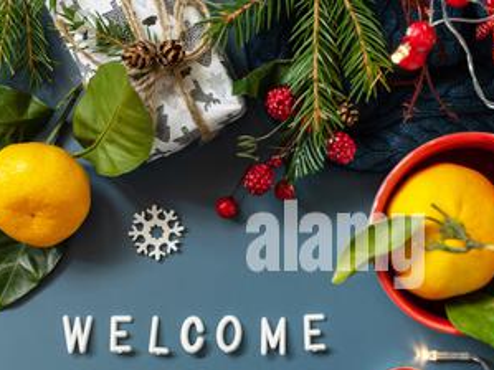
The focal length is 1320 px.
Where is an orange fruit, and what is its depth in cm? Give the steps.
Location: (465, 225)
Edge pixels: (448, 164), (460, 294)
Size in the image = sqrt((460 - 448)^2 + (294 - 164)^2) = 131 px
Actual size ≈ 6.1 cm
Distance from the camera = focal length * actual size / size in the image = 1320 * 6.1 / 131 = 61.5 cm
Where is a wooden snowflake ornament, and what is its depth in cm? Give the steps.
Location: (156, 232)
Edge pixels: (141, 212), (171, 253)
Size in the image = sqrt((171 - 141)^2 + (253 - 212)^2) = 51 px
Actual size ≈ 2.8 cm
Distance from the camera = focal length * actual size / size in the image = 1320 * 2.8 / 51 = 72.5 cm
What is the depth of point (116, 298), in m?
0.715
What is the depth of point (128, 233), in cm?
71.3
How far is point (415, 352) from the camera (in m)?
0.713
